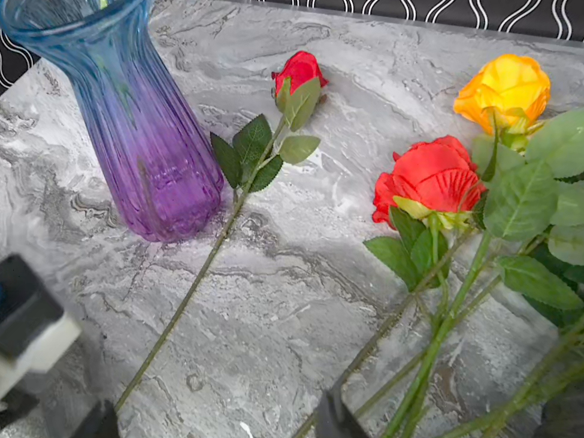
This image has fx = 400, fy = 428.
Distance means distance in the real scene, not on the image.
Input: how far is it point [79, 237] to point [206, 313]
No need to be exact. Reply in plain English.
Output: Between point [79, 237] and point [206, 313], the distance is 16 centimetres.
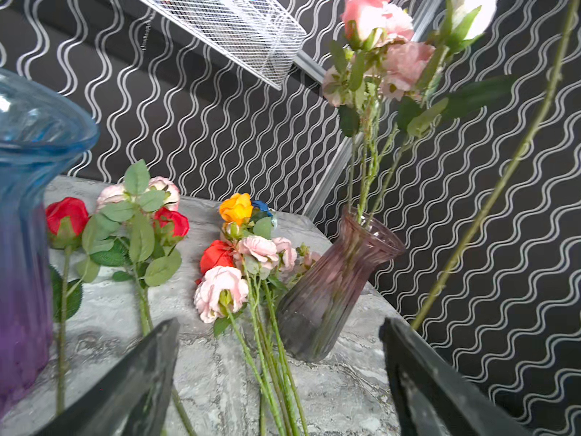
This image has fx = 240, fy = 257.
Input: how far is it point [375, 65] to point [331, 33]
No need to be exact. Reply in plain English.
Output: Between point [375, 65] and point [331, 33], the distance is 39 centimetres.
